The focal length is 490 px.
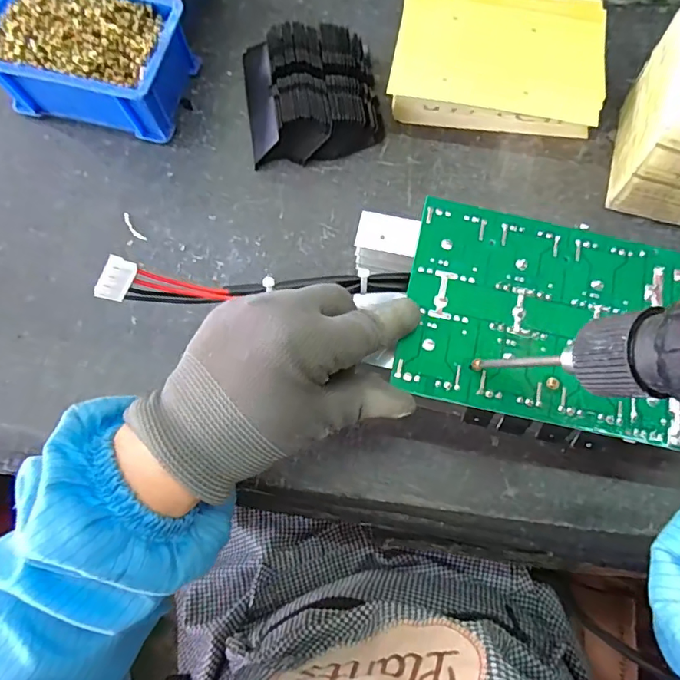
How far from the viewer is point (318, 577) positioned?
0.461 metres

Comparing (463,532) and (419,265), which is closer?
(419,265)

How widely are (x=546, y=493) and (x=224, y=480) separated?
0.227 metres

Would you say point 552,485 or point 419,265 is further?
point 552,485

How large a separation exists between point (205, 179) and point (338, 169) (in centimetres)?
11.4

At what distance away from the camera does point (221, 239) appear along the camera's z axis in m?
0.421

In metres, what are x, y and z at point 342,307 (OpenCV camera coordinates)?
(0.002, -0.017, 0.264)

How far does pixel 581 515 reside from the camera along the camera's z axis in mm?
325

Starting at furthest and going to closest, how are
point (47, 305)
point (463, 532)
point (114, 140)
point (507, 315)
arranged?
point (114, 140) → point (47, 305) → point (463, 532) → point (507, 315)

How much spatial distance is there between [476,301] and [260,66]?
1.004ft

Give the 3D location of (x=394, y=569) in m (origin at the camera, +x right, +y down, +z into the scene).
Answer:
(0.054, 0.224, 0.463)

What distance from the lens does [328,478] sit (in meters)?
0.345

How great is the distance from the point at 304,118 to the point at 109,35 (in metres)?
0.167

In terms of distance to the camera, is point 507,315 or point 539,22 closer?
point 507,315

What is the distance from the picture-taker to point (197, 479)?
23.0 centimetres

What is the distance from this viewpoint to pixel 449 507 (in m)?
0.331

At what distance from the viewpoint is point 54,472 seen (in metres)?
0.220

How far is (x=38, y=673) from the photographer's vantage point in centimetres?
24.0

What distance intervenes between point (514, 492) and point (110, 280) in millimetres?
294

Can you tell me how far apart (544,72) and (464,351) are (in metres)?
0.278

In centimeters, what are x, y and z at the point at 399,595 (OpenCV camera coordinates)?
(5.1, 21.5, 39.7)

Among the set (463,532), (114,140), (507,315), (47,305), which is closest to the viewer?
(507,315)

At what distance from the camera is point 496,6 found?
423 mm
